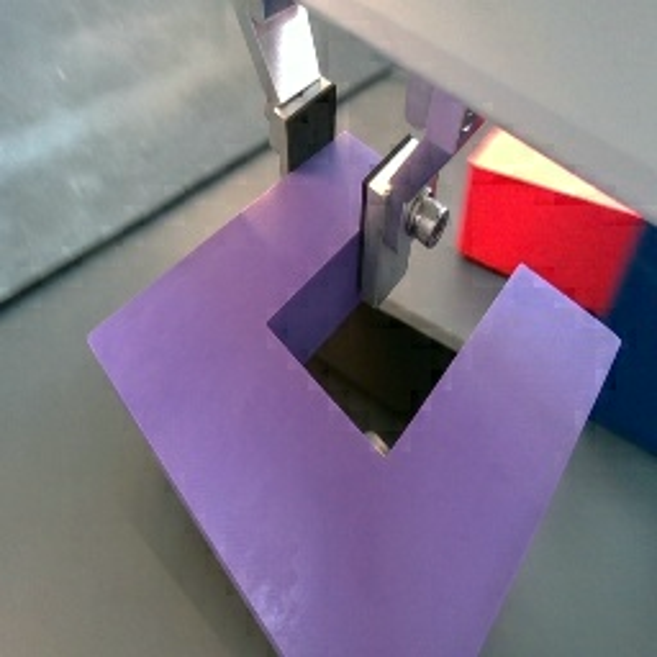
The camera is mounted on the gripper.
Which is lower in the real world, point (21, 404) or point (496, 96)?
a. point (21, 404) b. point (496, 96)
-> a. point (21, 404)
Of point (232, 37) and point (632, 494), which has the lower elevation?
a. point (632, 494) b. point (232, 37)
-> a. point (632, 494)
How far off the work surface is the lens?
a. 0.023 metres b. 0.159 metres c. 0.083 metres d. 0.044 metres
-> b. 0.159 metres
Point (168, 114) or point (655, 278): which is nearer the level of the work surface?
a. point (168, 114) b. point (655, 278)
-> a. point (168, 114)
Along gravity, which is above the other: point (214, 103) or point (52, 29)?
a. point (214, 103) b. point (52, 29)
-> b. point (52, 29)
